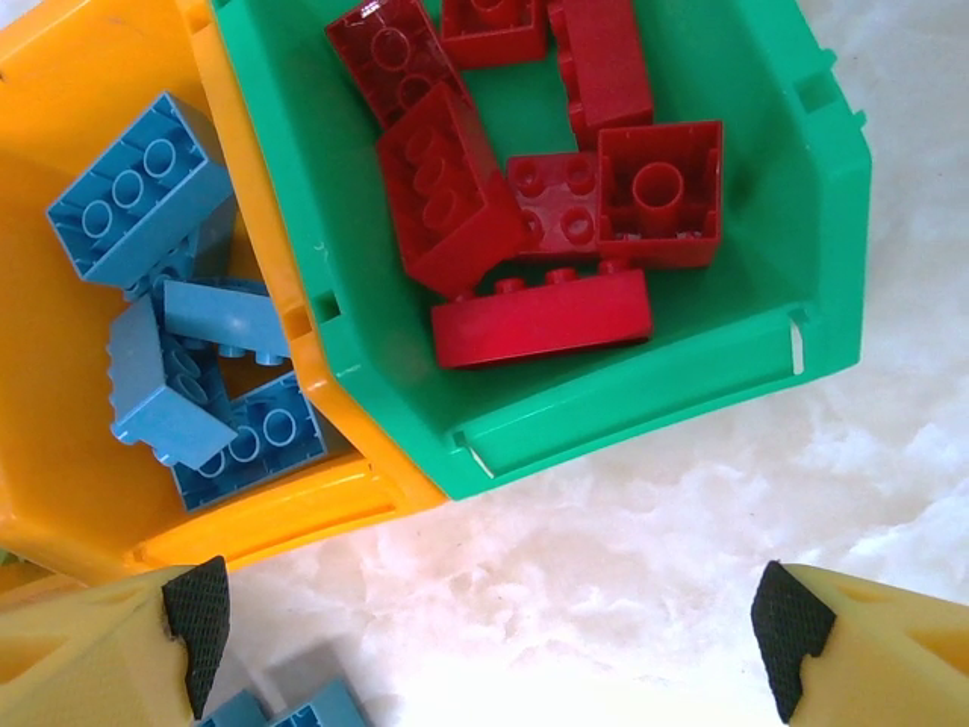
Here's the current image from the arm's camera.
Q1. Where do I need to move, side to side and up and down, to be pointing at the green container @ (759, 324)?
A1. 2.7 inches right, 0.7 inches up

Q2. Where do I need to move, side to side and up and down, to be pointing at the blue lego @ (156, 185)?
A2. 4.4 inches left, 1.6 inches up

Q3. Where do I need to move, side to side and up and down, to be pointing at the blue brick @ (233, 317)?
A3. 3.3 inches left, 0.0 inches up

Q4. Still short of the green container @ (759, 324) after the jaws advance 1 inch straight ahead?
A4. yes

